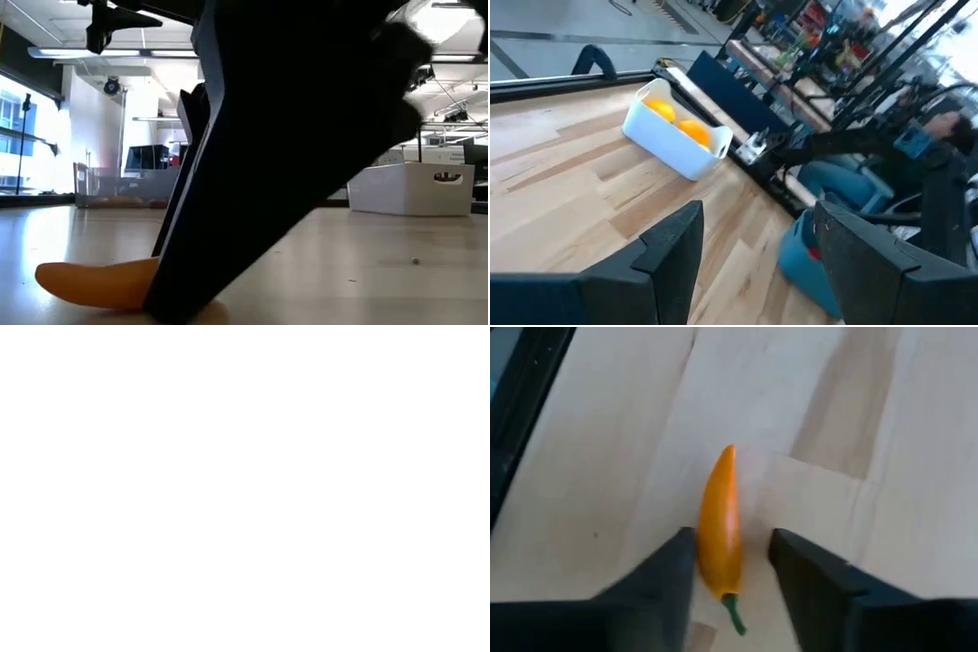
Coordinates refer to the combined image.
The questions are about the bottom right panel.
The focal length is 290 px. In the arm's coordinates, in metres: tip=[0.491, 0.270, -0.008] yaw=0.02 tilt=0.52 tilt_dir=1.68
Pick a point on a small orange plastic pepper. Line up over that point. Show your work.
Small orange plastic pepper: pixel (721, 530)
Where the gripper would land: (740, 540)
Error right in the image ~ -0.007 m
Error up in the image ~ 0.003 m
Image right, in the arm's axes = (cos(yaw), sin(yaw)) = (cos(0.02), sin(0.02)) = (1.000, 0.020)
Image up, in the arm's axes = (-sin(yaw), cos(yaw)) = (-0.020, 1.000)
Move = error right * image right + error up * image up = -0.007 * (1.000, 0.020) + 0.003 * (-0.020, 1.000) = (-0.007, 0.003) m
Target = tip + move = (0.491, 0.270) + (-0.007, 0.003) = (0.484, 0.273) m
Length of the move = sqrt((-0.007)**2 + 0.003**2) = 0.008 m
Lined up to begin with (within 0.02 m)? 0.008 < 0.02, so yes
